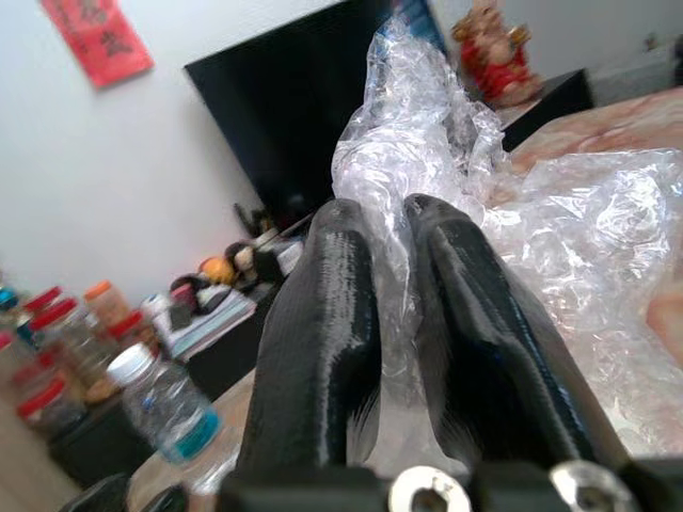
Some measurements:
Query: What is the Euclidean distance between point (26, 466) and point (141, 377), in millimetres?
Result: 760 millimetres
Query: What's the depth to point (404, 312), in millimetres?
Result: 79 millimetres
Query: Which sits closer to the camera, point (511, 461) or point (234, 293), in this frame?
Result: point (511, 461)
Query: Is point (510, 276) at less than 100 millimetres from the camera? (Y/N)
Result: Y
